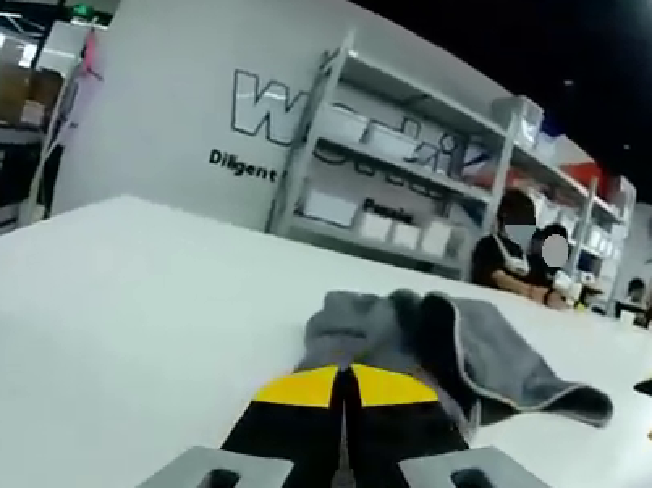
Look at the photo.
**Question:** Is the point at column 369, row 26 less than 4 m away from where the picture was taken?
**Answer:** yep

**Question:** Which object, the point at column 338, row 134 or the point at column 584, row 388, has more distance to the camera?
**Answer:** the point at column 338, row 134

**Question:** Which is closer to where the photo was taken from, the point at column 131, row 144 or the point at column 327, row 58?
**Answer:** the point at column 131, row 144

